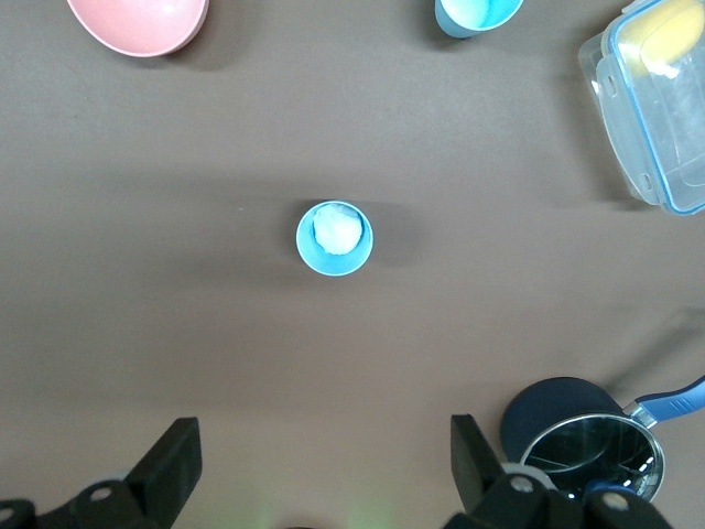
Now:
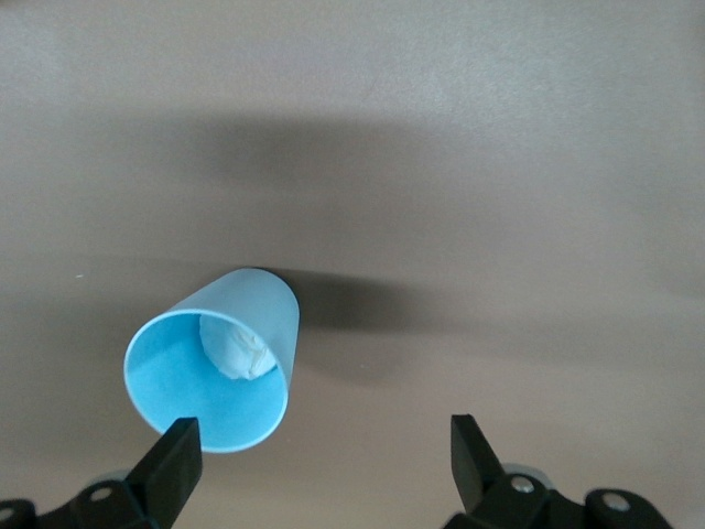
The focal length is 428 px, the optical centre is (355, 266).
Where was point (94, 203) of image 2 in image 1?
[254, 166]
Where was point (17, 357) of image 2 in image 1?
[194, 261]
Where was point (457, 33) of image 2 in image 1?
[441, 81]
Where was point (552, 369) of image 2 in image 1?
[496, 251]
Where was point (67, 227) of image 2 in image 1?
[238, 180]
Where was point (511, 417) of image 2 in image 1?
[477, 281]
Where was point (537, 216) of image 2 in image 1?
[482, 167]
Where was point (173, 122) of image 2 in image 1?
[302, 124]
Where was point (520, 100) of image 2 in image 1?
[471, 111]
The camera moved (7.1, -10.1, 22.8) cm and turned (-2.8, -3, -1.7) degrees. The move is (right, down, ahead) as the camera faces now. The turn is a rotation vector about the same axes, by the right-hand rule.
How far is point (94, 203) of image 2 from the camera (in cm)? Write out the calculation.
In image 1: (254, 166)
Lens distortion: small
Corrected for the turn = (254, 166) rotated by (2.8, 3, 1.7) degrees = (280, 142)
Parallax in x = 280 − 94 = 186 px
Pixels from centre = 280 − 355 = -75 px
Depth = (focal length × move right − pixels from centre × move ahead) / parallax = (428 × 7.1 − (-75) × 22.8) / 186 = (3038.8 − (-1710)) / 186 = 4748.8 / 186 = 25.5 cm
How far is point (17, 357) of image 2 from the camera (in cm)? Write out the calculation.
In image 1: (194, 261)
Lens distortion: small
Corrected for the turn = (194, 261) rotated by (2.8, 3, 1.7) degrees = (219, 236)
Parallax in x = 219 − 17 = 202 px
Pixels from centre = 219 − 355 = -136 px
Depth = (focal length × move right − pixels from centre × move ahead) / parallax = (428 × 7.1 − (-136) × 22.8) / 202 = (3038.8 − (-3100.8)) / 202 = 6139.6 / 202 = 30.4 cm
